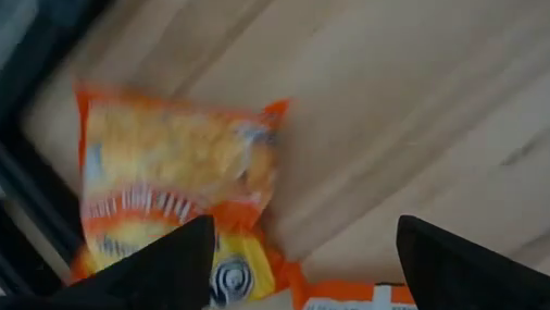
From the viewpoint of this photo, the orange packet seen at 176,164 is 6.7 inches away.
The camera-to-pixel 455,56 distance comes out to 6.4 inches.
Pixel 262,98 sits 7.4 inches from the camera.
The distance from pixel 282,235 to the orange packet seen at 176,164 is 2.7 inches.
